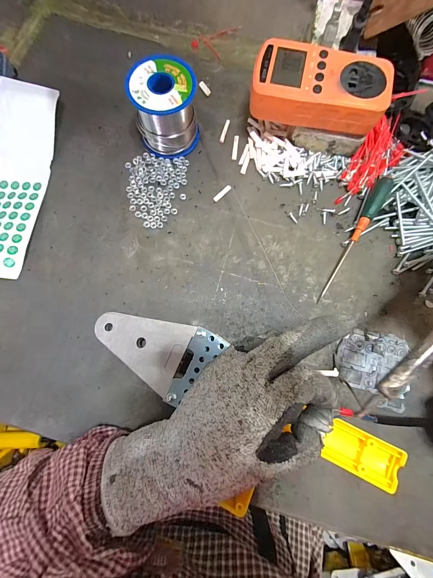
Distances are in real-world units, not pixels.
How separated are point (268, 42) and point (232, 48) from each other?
109mm

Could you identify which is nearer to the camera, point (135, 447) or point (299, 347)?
point (299, 347)

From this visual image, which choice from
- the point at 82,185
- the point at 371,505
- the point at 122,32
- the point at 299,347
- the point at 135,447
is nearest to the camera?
the point at 299,347

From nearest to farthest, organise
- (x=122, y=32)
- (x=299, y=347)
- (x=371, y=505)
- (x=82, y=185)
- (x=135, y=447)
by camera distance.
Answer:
(x=299, y=347) < (x=135, y=447) < (x=371, y=505) < (x=82, y=185) < (x=122, y=32)

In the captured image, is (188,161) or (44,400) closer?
(44,400)

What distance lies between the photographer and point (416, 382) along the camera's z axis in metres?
0.255

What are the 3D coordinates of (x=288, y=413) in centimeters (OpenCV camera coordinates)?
(4.1, 7.0, 14.9)

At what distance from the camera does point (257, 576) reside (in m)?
0.225

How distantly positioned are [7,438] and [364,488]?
0.715 m

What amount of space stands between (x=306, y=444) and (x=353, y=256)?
0.647ft

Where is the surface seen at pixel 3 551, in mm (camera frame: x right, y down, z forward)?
(-145, 178, 179)

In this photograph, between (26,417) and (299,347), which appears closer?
(299,347)

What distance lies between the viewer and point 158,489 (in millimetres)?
167

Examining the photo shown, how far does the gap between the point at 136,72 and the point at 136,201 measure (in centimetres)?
11.6

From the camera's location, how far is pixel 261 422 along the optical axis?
14.5 centimetres

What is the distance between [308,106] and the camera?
24.5cm

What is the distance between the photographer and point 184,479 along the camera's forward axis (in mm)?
162

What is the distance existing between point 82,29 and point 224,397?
0.471 metres

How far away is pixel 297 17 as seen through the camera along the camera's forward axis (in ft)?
1.141

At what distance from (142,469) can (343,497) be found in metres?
0.184

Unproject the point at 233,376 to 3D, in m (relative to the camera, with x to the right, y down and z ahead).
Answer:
(0.010, 0.054, 0.164)

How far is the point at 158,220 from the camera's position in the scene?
0.936 feet

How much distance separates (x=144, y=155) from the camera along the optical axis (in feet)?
0.981
